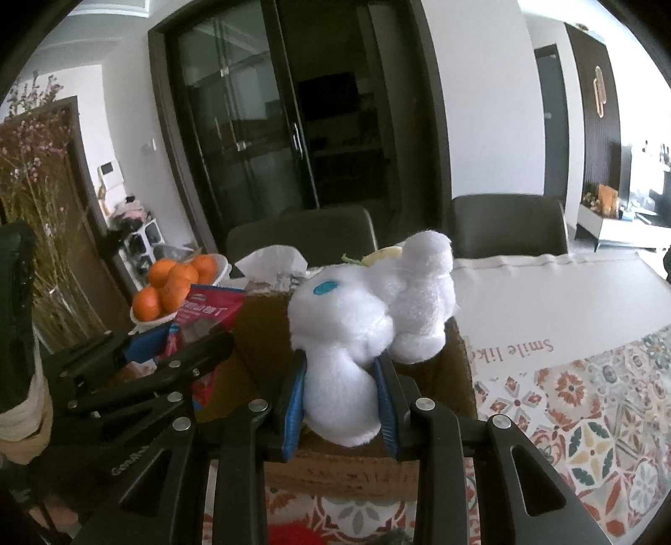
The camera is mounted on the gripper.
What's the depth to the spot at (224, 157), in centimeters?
131.6 centimeters

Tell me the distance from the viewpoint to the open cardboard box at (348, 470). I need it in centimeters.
11.1 centimeters

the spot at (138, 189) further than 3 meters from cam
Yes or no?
no

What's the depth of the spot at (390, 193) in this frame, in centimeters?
146.9 centimeters

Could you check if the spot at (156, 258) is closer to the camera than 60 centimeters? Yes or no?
no

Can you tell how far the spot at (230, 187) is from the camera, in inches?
56.3 inches

